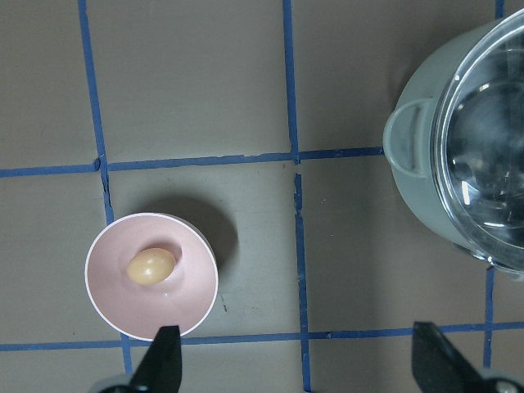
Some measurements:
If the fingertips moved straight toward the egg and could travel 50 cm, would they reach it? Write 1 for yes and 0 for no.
1

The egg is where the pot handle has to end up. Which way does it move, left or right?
Left

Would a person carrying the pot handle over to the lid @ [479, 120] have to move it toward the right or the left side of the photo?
Right

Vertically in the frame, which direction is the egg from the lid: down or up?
Down

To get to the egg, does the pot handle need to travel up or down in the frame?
Down

